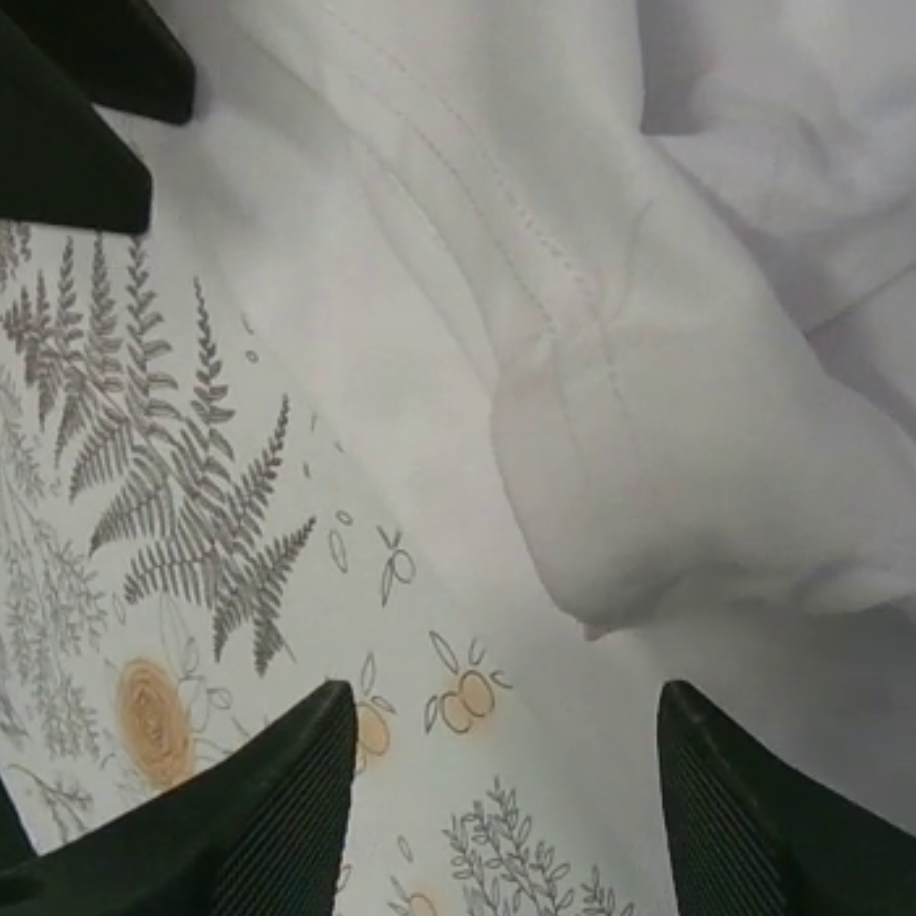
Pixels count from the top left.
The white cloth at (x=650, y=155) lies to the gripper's right.
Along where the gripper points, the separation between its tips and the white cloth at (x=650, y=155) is 3.7 cm.
